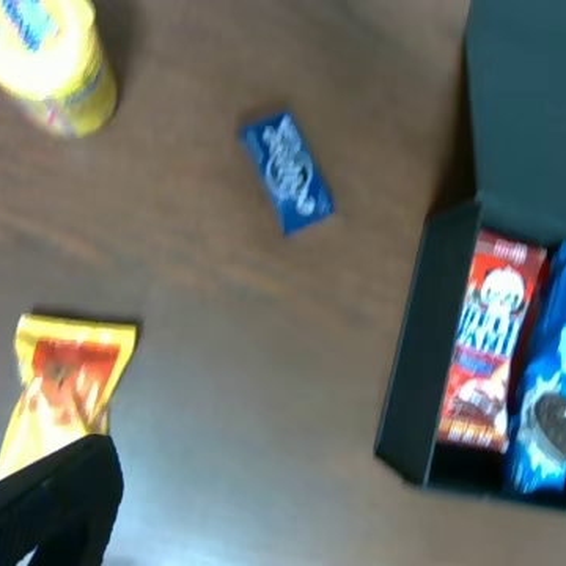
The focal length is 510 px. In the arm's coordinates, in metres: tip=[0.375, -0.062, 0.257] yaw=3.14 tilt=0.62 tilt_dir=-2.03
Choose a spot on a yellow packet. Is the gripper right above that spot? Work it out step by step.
Yellow packet: pixel (73, 352)
Spot straight below the gripper: (232, 366)
Offset right in the image ~ -0.095 m
Offset up in the image ~ 0.011 m
Image right, in the arm's axes = (cos(yaw), sin(yaw)) = (cos(3.14), sin(3.14)) = (-1.000, 0.002)
Image up, in the arm's axes = (-sin(yaw), cos(yaw)) = (-0.002, -1.000)
Move = offset right * image right + offset up * image up = -0.095 * (-1.000, 0.002) + 0.011 * (-0.002, -1.000) = (0.095, -0.011) m
New position = tip + move = (0.375, -0.062) + (0.095, -0.011) = (0.470, -0.073) m
Length of the move = sqrt(0.095**2 + (-0.011)**2) = 0.096 m
Lined up (within 0.02 m)? 0.096 >= 0.02, so no
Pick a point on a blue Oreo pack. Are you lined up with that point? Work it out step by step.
Blue Oreo pack: pixel (272, 139)
Spot straight below the gripper: (232, 366)
Offset right in the image ~ 0.020 m
Offset up in the image ~ 0.152 m
Image right, in the arm's axes = (cos(yaw), sin(yaw)) = (cos(3.14), sin(3.14)) = (-1.000, 0.002)
Image up, in the arm's axes = (-sin(yaw), cos(yaw)) = (-0.002, -1.000)
Move = offset right * image right + offset up * image up = 0.020 * (-1.000, 0.002) + 0.152 * (-0.002, -1.000) = (-0.020, -0.152) m
New position = tip + move = (0.375, -0.062) + (-0.020, -0.152) = (0.355, -0.214) m
Length of the move = sqrt((-0.020)**2 + (-0.152)**2) = 0.153 m
Lined up (within 0.02 m)? 0.153 >= 0.02, so no
